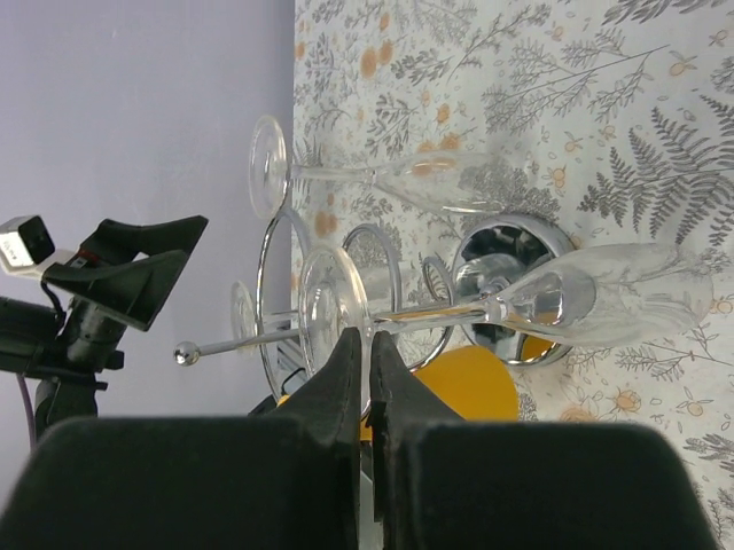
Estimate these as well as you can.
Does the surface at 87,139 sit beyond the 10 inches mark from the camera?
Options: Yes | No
Yes
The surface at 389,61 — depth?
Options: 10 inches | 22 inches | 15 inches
22 inches
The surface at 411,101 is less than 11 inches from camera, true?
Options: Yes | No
No
